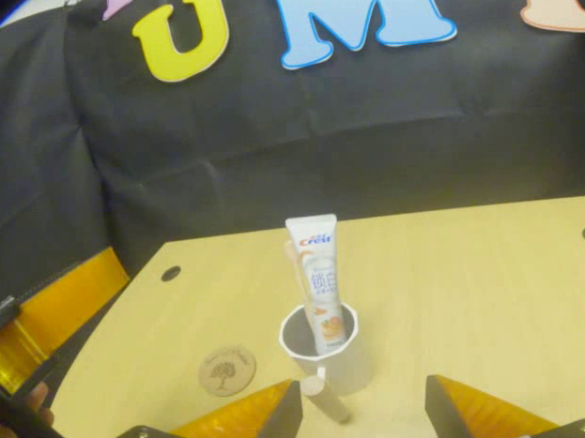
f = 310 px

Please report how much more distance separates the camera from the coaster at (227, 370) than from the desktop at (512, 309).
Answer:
Something like 7.6cm.
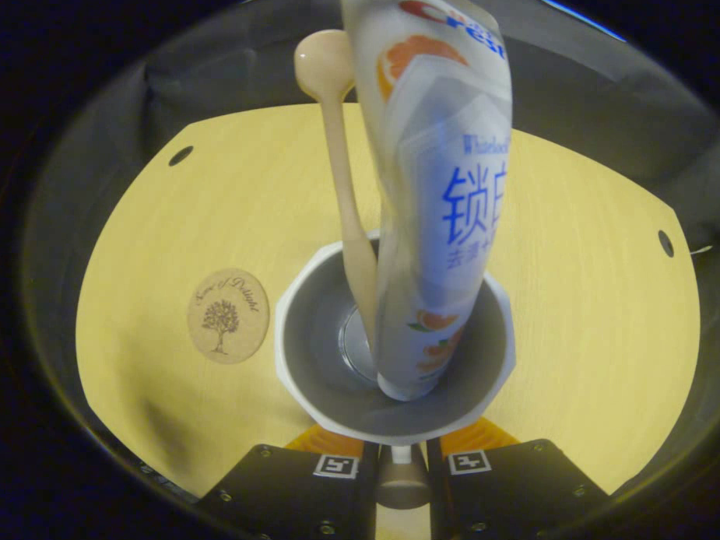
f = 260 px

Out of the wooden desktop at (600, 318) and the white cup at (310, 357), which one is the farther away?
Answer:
The wooden desktop is deeper.
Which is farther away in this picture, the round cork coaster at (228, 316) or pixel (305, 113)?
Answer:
Pixel (305, 113) sits farther back.
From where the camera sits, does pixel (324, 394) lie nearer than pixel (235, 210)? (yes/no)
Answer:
yes
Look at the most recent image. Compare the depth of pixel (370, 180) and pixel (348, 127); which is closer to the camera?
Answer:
Pixel (370, 180).
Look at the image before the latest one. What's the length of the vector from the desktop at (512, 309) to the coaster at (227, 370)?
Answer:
About 38.4cm, straight-line.
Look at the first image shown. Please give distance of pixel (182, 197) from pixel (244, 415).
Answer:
Close to 86.0cm.
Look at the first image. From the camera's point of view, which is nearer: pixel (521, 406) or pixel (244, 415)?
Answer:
Pixel (244, 415) sits closer.
